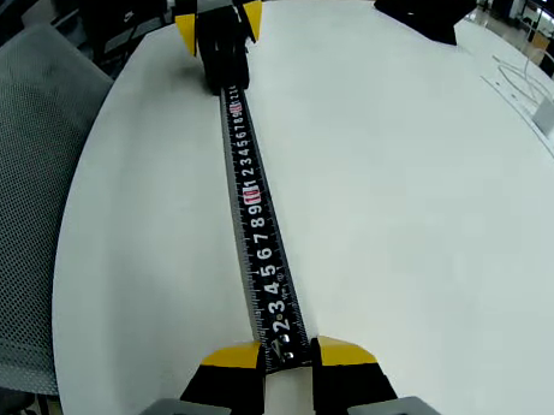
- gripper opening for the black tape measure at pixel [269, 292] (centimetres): 2.5
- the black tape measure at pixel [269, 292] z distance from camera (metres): 0.128
